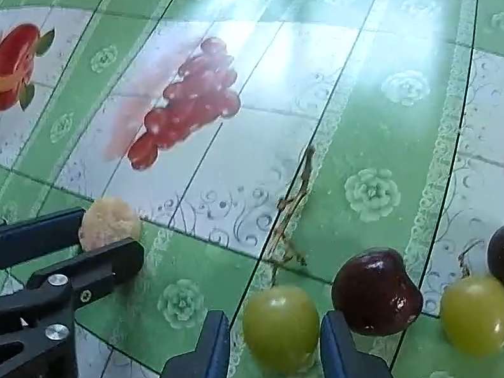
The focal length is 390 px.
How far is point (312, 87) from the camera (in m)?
0.181
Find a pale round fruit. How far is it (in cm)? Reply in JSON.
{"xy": [281, 317], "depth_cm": 12.0}
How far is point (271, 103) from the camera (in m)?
0.183
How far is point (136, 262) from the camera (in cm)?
16.1
